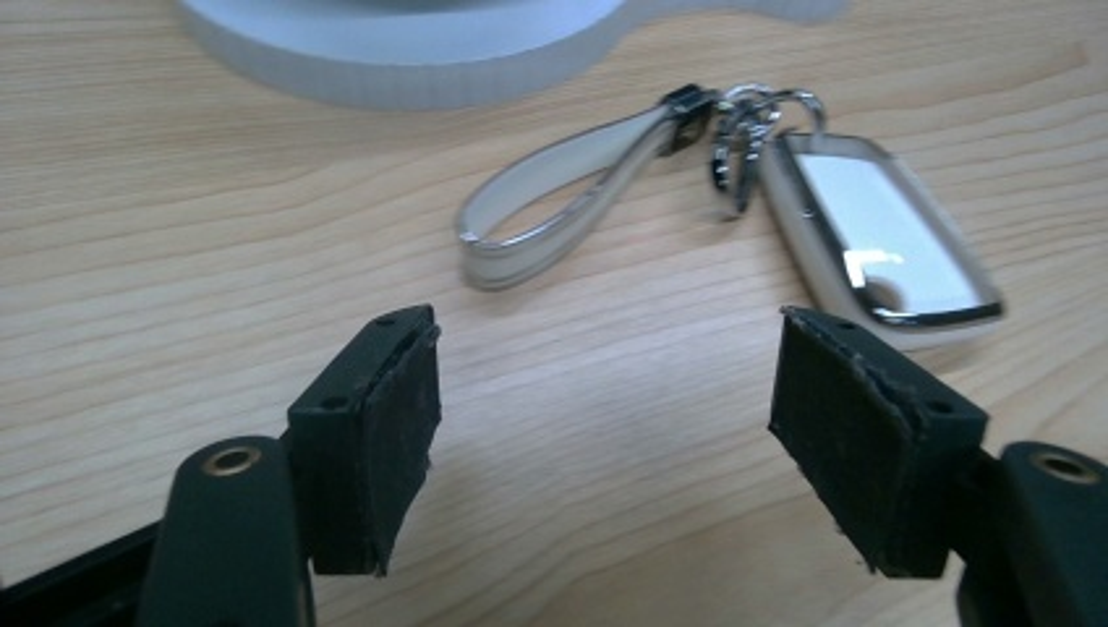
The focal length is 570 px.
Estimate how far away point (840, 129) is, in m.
0.185
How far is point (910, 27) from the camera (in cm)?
22.2
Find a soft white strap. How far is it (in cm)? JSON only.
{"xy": [620, 144], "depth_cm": 15.7}
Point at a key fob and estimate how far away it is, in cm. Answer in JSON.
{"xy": [895, 273], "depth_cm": 13.5}
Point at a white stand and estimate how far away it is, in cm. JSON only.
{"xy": [359, 53], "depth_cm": 16.1}
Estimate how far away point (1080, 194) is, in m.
0.178
